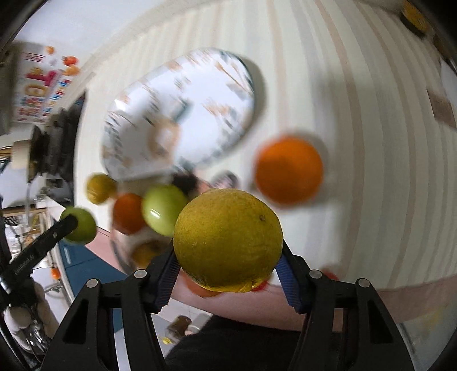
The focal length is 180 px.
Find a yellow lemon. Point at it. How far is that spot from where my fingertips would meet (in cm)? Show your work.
Where the fingertips would meet: pixel (228, 242), depth ≈ 12.9 cm
Yellow lemon: pixel (227, 237), depth ≈ 8.0 cm
Forward = object depth - fingertip depth = 8.0 - 12.9 = -4.9 cm
Right of the fingertips ≈ -0.1 cm
Down from the fingertips ≈ -1.7 cm
Straight-line distance = √(forward² + right² + down²) = √((-4.9)² + (-0.1)² + (-1.7)²) = 5.2 cm
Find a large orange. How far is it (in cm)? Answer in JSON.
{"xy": [127, 218], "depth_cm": 19.5}
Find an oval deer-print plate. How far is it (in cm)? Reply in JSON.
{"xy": [191, 108], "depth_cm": 19.9}
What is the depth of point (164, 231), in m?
0.169
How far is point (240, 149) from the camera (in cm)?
18.6
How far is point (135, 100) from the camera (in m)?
0.228
